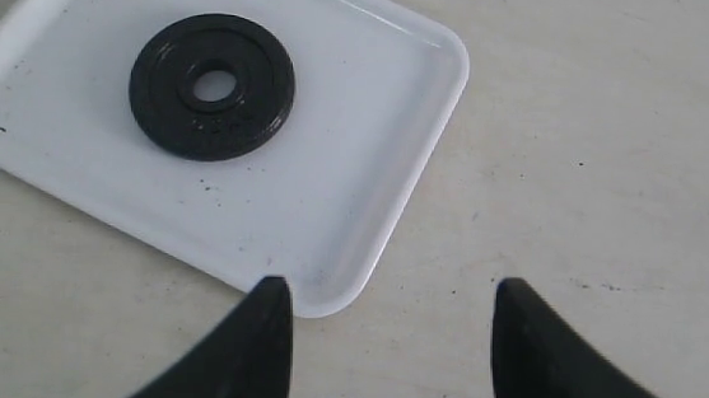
For the black disc to be deleted by the crop, which half of the frame should be trimmed off, left or right?
left

Drag the black disc horizontally toward the nearest side edge of the frame. Which of its sides is at the back, right or left?
right

